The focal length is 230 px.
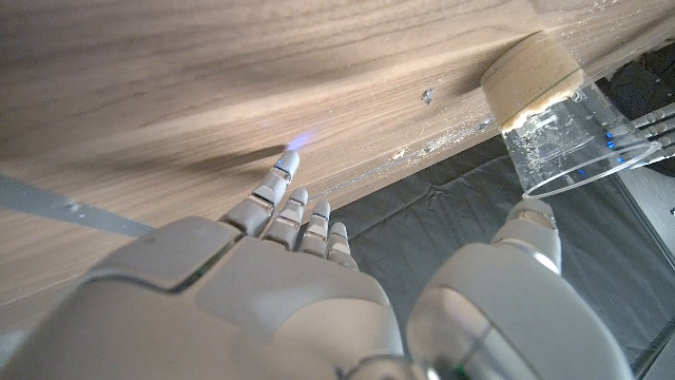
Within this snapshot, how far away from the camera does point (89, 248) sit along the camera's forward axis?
184mm

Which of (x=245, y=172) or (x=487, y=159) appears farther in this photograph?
(x=487, y=159)

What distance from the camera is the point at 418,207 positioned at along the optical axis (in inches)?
29.34

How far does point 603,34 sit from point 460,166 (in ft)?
1.708

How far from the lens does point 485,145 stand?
0.871 metres

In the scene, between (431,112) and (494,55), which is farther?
(431,112)

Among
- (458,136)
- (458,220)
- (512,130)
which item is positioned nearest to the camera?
(512,130)

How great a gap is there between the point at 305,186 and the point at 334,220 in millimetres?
384

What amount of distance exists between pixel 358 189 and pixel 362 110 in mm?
348

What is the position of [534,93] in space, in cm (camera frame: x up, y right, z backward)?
(8.4, 16.7, -20.3)

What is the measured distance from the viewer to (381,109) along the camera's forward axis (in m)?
0.200

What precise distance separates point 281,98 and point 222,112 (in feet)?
0.101

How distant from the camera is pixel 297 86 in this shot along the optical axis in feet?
0.410

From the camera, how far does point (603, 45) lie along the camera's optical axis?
378 millimetres

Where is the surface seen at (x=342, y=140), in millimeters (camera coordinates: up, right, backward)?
(51, 1, -223)

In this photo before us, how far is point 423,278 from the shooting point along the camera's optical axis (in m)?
0.697

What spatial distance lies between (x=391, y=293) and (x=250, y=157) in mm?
606

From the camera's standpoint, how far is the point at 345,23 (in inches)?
4.07

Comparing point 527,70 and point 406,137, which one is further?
point 406,137

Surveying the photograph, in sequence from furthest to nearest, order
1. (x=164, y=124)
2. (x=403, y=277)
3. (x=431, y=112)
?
(x=403, y=277) > (x=431, y=112) > (x=164, y=124)

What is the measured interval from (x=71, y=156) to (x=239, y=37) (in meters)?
0.087

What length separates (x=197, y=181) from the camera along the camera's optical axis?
0.166m

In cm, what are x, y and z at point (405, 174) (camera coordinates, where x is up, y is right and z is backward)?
(6.6, 19.2, -70.3)
